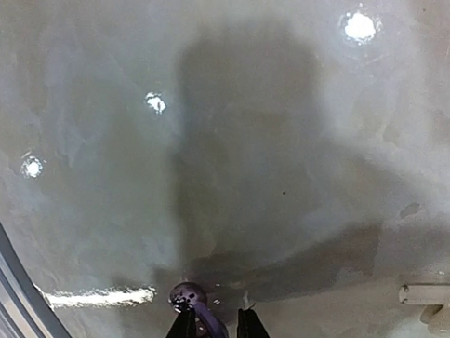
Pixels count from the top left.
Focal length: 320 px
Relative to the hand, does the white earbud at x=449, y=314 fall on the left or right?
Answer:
The white earbud at x=449, y=314? right.
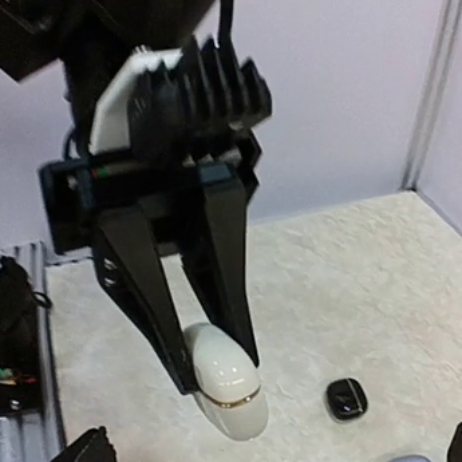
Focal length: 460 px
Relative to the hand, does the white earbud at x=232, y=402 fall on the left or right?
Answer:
The white earbud at x=232, y=402? left.
